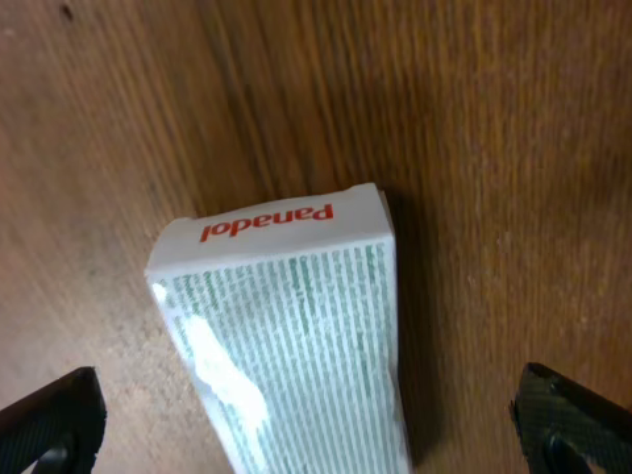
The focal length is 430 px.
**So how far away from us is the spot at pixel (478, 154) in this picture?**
105 mm, roughly.

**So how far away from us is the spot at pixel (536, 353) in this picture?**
135 mm, roughly.

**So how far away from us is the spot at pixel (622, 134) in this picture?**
103 mm, roughly.

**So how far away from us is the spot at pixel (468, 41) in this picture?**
93 mm, roughly.

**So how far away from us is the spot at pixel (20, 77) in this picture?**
95 mm, roughly.

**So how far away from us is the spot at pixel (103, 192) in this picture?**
108 mm, roughly.

